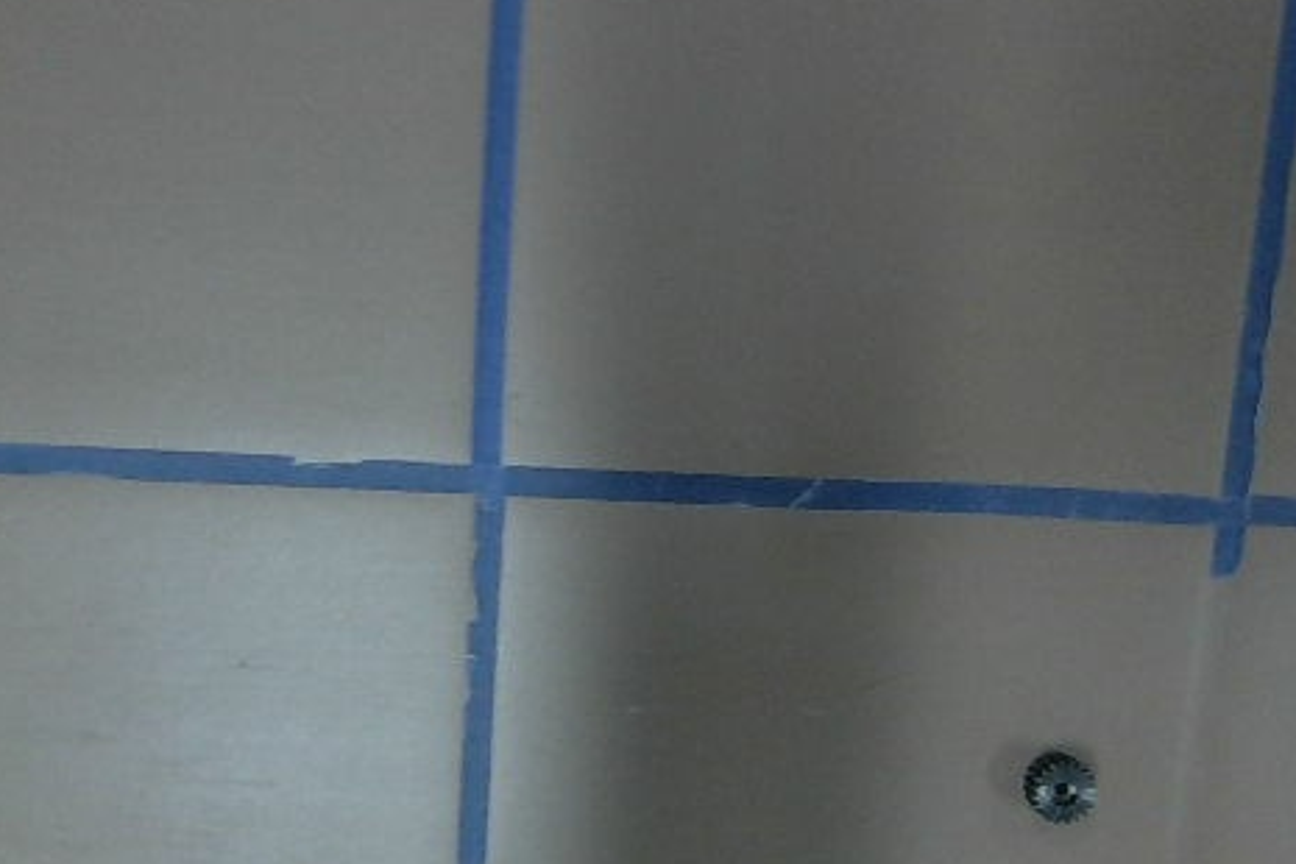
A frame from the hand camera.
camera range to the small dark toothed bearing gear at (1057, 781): 40 cm
